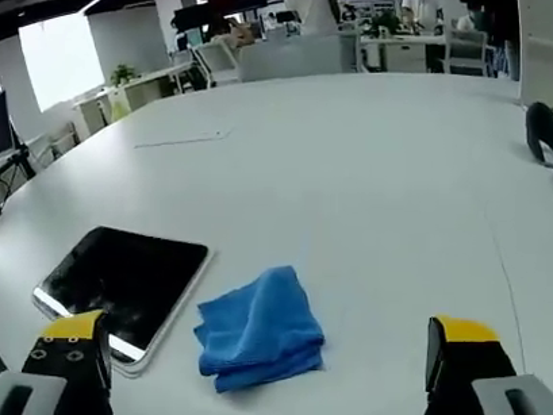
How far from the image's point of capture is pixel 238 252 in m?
0.303

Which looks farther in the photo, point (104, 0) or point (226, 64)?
point (104, 0)

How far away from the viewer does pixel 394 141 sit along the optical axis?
1.529 ft

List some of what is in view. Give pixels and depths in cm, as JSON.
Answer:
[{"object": "folded blue cleaning cloth", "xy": [258, 330], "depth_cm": 19.3}, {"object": "white table", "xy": [373, 175], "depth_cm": 38.6}]

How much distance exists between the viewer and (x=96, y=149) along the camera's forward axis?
789 millimetres

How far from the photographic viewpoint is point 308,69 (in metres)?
1.081

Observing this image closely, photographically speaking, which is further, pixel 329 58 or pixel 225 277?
pixel 329 58

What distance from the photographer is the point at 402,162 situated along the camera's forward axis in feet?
1.315

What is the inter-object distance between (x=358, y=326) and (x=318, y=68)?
1.089 metres

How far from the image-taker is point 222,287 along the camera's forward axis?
0.264 meters

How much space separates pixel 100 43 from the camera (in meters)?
4.146

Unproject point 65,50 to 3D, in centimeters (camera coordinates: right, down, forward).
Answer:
(-385.8, -287.8, 356.2)

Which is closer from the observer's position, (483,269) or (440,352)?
(440,352)

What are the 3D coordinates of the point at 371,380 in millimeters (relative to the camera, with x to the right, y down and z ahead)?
(70, 124, 169)

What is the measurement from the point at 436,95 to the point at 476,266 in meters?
0.616

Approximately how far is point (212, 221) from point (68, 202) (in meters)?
0.386

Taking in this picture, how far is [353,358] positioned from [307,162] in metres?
0.320

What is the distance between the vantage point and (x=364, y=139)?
48.6cm
